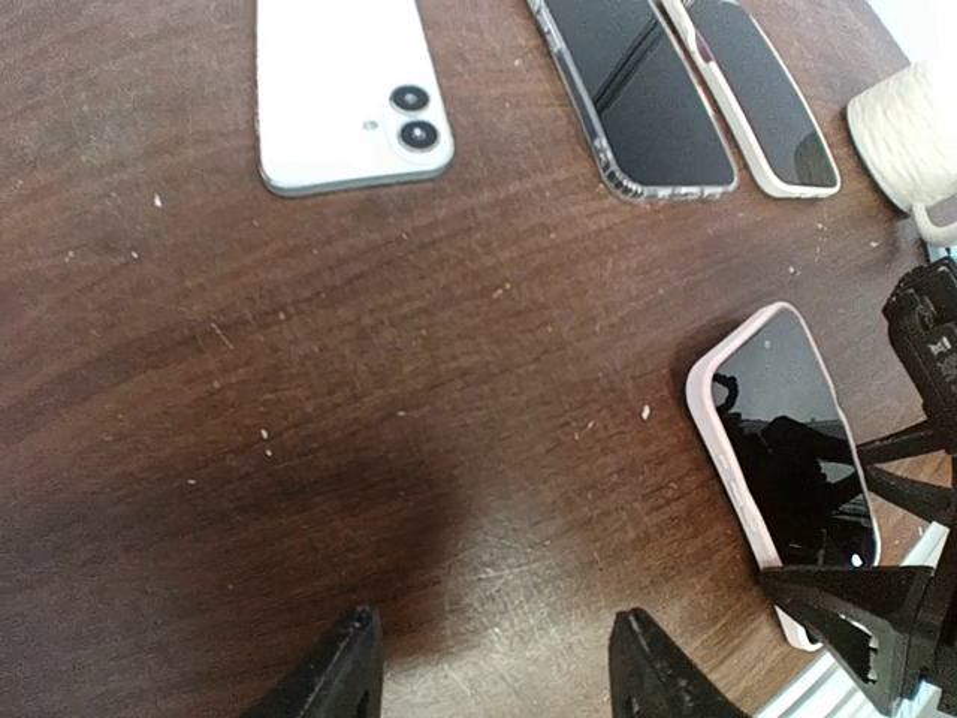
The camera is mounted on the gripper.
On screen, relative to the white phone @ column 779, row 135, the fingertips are lower.
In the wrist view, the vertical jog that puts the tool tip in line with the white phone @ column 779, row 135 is 4 inches up.
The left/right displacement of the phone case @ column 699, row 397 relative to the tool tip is 3 inches to the right.
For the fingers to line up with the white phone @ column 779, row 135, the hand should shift 6 inches to the right.
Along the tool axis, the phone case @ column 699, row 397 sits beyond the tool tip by 4 inches.
